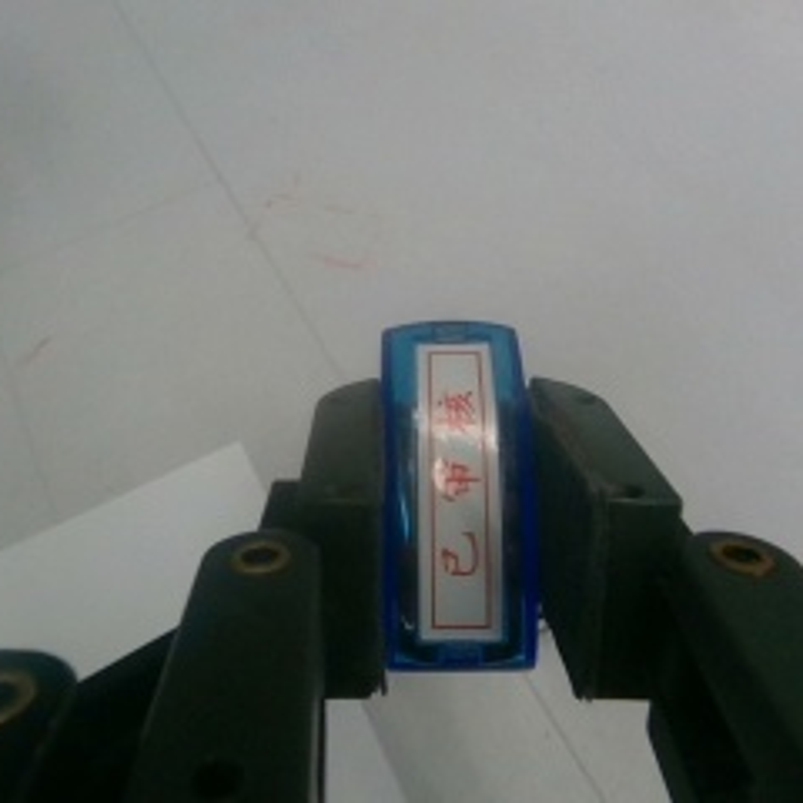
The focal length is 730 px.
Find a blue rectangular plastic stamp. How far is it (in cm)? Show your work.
Pixel: (463, 560)
Endpoints: (457, 322), (463, 667)
Size in pixels = sqrt((463 - 457)^2 + (667 - 322)^2) = 345 px
Physical size: about 4.3 cm
Distance from the camera = focal length * physical size / size in pixels = 730 * 4.3 / 345 = 9.1 cm
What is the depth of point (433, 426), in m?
0.092
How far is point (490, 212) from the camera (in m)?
0.254
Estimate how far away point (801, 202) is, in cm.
25.1
